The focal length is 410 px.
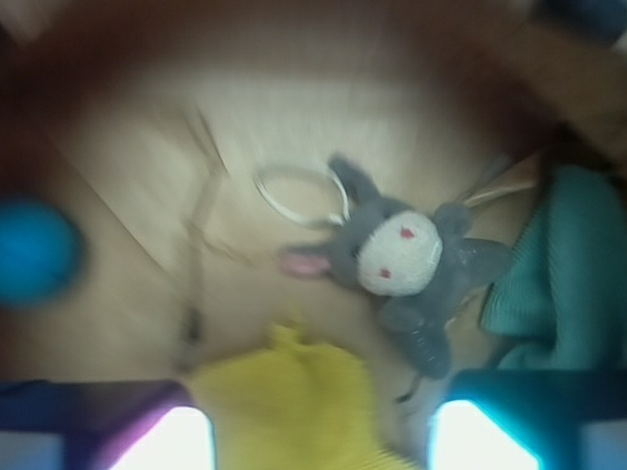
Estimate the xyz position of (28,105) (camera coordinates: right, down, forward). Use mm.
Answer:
(-115, -53, 159)

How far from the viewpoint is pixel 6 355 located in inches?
6.35

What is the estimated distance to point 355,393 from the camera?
0.157 metres

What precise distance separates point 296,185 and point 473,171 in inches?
2.92

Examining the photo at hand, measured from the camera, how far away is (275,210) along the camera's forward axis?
17.3cm

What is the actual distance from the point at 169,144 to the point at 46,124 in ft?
0.164

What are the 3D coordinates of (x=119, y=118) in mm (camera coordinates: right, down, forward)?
(-79, -48, 165)

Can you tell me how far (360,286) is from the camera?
17.3 cm

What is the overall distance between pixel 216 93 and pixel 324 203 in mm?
62

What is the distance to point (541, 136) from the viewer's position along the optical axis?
16.7 centimetres

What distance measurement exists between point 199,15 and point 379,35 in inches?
2.67

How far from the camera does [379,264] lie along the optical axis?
16.6cm

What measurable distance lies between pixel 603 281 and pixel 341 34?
0.128m

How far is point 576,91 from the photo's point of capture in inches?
4.43

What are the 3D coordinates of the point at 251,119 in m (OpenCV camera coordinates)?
(-0.025, -0.047, 0.171)

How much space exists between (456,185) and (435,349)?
0.069m

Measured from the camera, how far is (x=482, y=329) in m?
0.176

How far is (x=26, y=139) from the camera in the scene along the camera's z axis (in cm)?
16.1
